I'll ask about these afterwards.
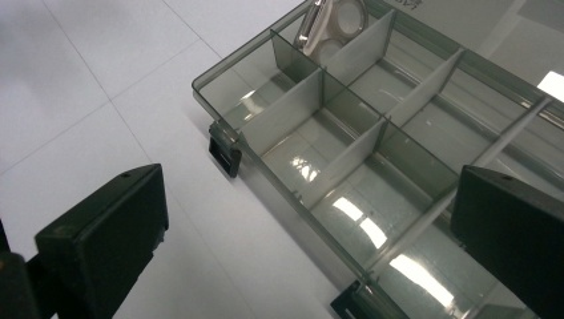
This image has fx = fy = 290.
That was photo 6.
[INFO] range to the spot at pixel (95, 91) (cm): 24
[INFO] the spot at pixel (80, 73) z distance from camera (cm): 25
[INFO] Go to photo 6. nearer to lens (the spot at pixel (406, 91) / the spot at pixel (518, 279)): spot at pixel (518, 279)
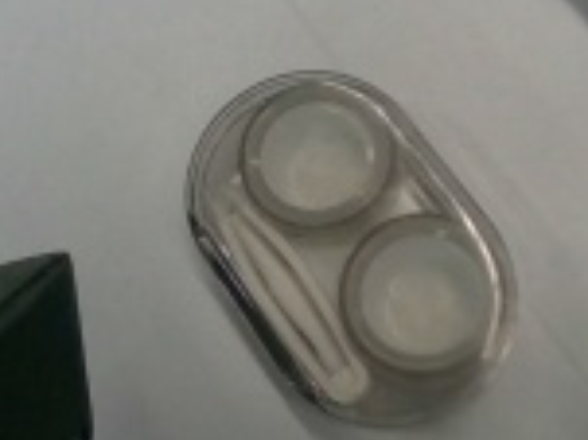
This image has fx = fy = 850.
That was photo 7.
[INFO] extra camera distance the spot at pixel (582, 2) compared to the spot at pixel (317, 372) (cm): 2
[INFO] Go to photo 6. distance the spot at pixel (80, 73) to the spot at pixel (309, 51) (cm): 21
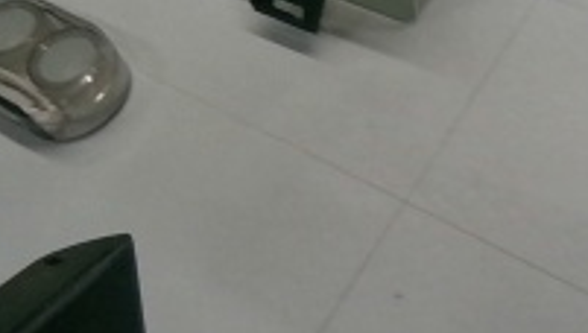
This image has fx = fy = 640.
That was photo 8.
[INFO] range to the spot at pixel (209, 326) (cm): 19
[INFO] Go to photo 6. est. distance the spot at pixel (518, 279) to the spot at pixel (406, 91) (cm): 16
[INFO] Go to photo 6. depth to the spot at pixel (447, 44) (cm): 17
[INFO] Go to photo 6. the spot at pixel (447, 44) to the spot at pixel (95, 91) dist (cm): 26
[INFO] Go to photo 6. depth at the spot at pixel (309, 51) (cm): 19
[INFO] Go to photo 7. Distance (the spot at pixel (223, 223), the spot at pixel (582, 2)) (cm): 8
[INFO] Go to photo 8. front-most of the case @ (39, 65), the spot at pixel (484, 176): spot at pixel (484, 176)
